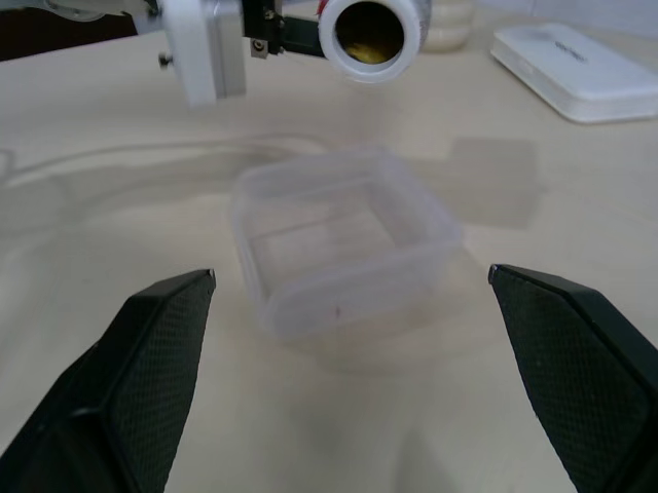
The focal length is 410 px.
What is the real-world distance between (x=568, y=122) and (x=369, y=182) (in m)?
0.20

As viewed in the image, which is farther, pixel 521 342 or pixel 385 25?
pixel 385 25

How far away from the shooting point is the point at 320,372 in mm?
177

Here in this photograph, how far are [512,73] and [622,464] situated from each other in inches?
18.10

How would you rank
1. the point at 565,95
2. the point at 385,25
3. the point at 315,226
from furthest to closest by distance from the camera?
1. the point at 565,95
2. the point at 315,226
3. the point at 385,25

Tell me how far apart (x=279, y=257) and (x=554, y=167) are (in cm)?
21.2

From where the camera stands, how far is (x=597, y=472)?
2.51 inches

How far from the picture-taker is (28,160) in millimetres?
336

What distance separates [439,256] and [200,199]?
0.544ft

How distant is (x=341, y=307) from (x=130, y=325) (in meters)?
0.14

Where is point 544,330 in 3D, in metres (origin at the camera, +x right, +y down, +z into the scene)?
(0.044, 0.017, 0.079)

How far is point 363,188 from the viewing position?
28.1 cm

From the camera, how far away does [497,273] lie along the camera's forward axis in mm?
100

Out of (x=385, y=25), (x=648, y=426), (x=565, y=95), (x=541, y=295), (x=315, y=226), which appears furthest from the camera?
(x=565, y=95)

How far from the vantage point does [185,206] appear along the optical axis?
0.28m

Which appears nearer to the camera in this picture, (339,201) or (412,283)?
(412,283)

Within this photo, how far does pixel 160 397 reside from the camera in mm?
69

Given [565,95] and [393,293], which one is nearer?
[393,293]

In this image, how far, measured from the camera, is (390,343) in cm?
18.7

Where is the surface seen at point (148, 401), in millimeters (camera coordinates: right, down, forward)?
(-28, 25, 64)

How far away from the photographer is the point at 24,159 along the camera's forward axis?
338mm

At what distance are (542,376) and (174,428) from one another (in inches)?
2.81

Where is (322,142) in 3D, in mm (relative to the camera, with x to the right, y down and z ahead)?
(0, -85, 332)
